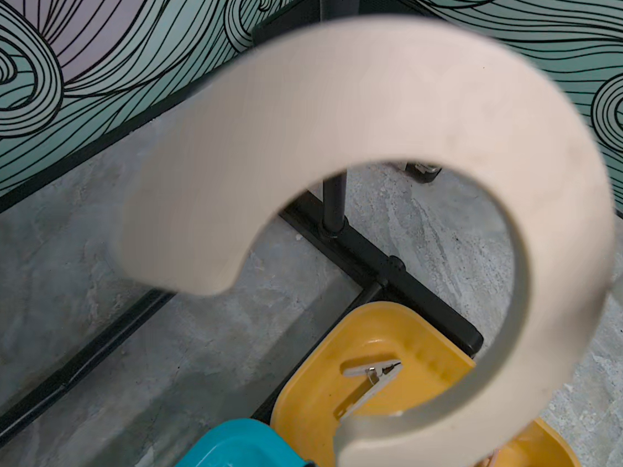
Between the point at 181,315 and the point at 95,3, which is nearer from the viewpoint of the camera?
the point at 181,315

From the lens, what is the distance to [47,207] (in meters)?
0.477

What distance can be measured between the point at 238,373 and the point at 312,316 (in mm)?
87

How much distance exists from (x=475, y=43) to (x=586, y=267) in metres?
0.039

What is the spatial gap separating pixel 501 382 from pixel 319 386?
314 mm

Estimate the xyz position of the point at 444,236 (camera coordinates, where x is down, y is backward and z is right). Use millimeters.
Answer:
(3, -433, 164)

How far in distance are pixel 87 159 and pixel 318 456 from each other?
0.421 m

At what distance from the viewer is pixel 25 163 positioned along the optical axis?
513 mm

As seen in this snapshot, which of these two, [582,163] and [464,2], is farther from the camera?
[464,2]

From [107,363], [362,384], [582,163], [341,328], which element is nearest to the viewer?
[582,163]

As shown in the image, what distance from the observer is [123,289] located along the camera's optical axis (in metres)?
0.423

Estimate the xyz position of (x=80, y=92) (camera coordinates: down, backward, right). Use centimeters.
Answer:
(-15.4, -51.4, -26.4)

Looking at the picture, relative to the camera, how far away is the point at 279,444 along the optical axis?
0.814ft

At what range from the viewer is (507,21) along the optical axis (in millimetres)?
484

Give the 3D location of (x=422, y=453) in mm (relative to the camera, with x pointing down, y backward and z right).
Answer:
(40, -67, 21)

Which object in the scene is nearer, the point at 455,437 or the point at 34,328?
the point at 455,437

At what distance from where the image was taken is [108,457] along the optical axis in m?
0.350

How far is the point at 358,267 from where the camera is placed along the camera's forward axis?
0.394 metres

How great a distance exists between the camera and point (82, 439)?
35.8 centimetres

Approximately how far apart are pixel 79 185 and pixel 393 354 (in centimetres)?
40.0

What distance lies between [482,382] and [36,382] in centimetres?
43.6

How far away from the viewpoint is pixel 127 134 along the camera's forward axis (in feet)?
1.749

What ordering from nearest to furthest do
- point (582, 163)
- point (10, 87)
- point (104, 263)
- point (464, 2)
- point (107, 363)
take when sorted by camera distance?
point (582, 163), point (107, 363), point (104, 263), point (10, 87), point (464, 2)
